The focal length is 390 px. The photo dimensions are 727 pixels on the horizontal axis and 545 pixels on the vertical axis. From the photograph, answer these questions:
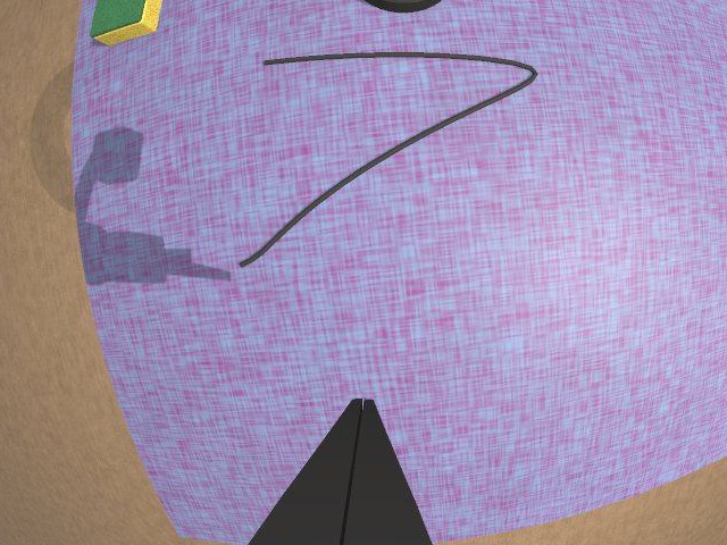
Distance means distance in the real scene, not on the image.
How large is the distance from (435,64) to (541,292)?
0.206 meters

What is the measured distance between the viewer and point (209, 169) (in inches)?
11.87

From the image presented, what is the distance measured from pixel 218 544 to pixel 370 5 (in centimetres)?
218.5

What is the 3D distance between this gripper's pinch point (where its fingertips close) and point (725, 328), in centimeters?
41.5

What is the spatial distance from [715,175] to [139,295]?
0.576 metres

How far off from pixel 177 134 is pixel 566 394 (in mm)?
419

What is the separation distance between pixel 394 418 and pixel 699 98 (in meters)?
0.434

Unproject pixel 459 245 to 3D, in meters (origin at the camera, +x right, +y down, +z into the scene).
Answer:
(0.075, -0.021, 0.295)

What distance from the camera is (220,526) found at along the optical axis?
1.198 ft

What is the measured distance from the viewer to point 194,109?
29.4 cm

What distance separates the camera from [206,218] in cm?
30.8

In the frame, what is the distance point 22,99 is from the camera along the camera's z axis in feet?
4.164

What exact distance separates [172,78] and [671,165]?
18.28 inches

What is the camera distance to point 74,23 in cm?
119.4

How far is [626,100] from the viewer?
262 mm

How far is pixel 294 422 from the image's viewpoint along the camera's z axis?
0.331m

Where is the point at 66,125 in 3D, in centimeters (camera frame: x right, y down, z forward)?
(-131.9, -63.5, 127.0)

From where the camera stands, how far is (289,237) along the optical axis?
305 millimetres

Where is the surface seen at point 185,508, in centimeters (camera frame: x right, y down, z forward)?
(-21.5, 27.5, 36.5)
